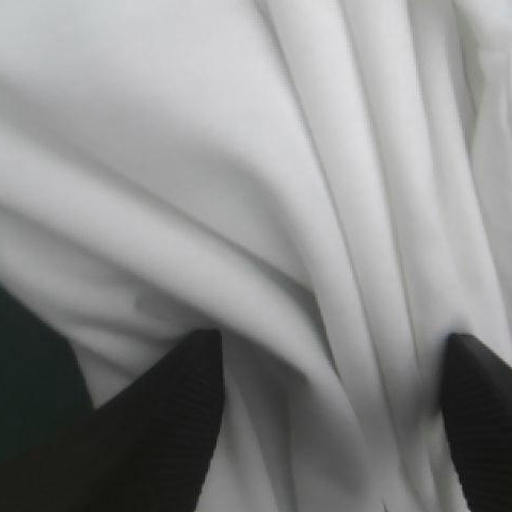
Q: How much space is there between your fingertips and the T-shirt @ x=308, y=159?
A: 49mm
